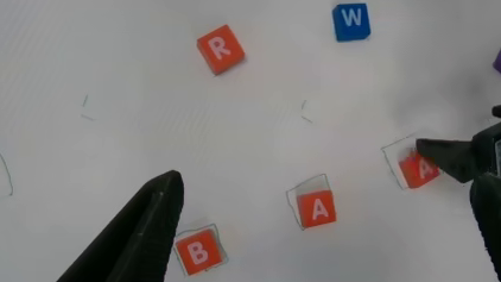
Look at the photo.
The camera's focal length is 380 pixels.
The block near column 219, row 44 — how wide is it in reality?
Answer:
About 0.030 m across.
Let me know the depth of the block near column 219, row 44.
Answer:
Roughly 0.320 m.
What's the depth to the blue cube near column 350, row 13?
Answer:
Approximately 0.353 m.
